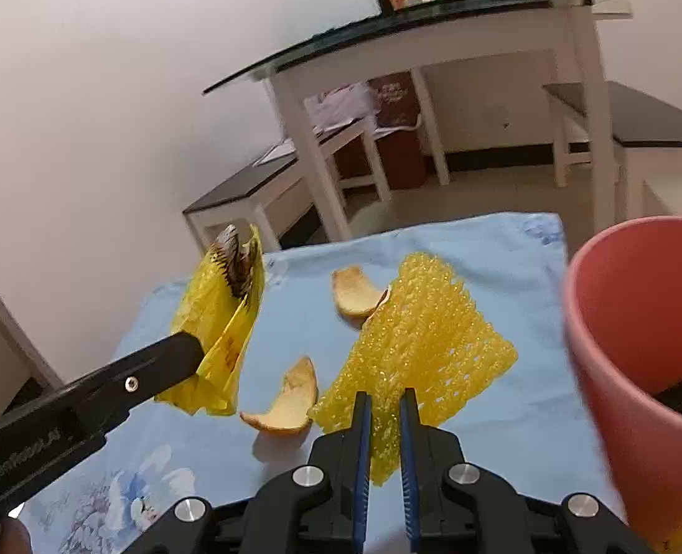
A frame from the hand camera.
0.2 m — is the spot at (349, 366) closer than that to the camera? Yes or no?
yes
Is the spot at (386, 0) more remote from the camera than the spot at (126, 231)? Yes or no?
yes
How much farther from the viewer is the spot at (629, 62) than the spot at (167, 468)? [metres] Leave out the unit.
0.90
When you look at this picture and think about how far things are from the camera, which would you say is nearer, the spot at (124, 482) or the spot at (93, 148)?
spot at (124, 482)
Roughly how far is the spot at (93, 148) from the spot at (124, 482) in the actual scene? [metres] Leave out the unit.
0.99
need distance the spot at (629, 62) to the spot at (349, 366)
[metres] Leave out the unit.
1.92
